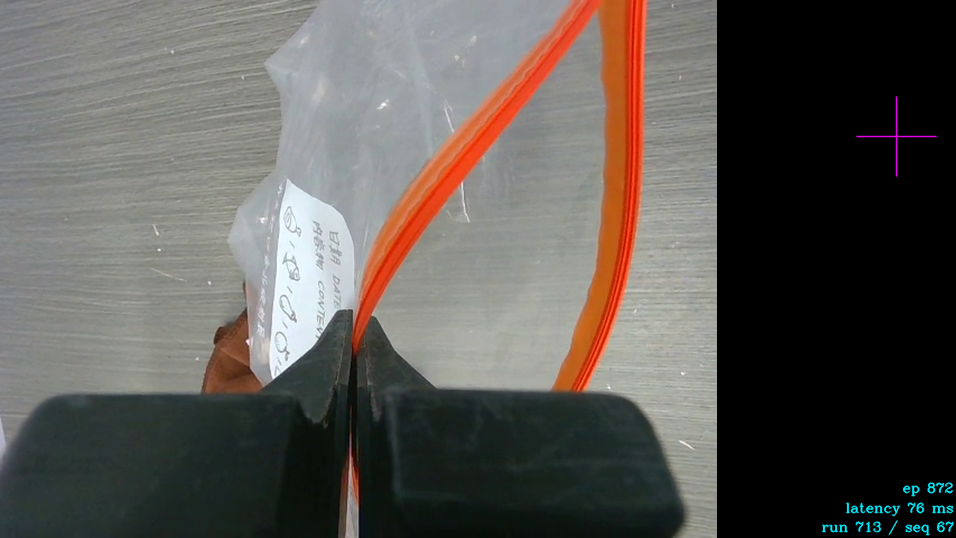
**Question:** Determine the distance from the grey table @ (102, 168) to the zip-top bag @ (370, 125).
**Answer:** Approx. 244 mm

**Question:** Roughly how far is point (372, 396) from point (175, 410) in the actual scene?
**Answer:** Approx. 49 mm

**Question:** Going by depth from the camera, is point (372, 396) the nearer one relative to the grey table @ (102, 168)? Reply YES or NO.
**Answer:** YES

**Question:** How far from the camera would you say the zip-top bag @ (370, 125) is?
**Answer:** Approx. 317 mm

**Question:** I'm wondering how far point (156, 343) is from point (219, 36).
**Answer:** Approx. 268 mm

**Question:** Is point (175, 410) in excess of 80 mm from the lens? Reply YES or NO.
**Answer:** NO

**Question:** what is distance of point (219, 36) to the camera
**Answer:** Approx. 332 mm

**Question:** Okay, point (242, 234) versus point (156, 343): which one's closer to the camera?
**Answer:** Point (242, 234)

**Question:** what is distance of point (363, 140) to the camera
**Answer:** Approx. 321 mm

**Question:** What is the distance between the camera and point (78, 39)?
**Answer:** Approx. 367 mm

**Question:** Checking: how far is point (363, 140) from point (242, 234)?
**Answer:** Approx. 119 mm

